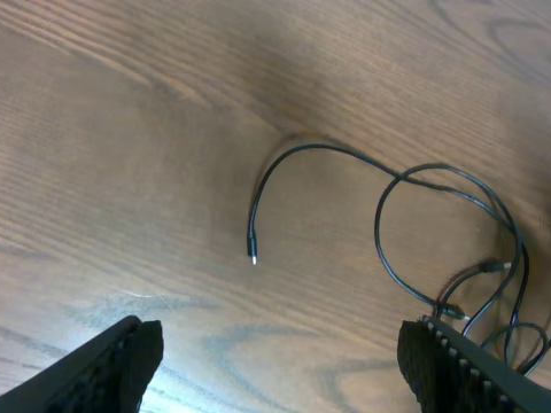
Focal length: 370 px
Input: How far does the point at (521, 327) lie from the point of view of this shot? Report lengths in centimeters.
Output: around 41.1 cm
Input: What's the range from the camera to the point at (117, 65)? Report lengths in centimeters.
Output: around 36.2 cm
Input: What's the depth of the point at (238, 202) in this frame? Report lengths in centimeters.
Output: around 36.5 cm
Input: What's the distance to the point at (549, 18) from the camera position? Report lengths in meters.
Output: around 0.505 m
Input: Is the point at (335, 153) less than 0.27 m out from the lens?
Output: no
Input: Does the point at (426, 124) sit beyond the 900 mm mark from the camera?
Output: no
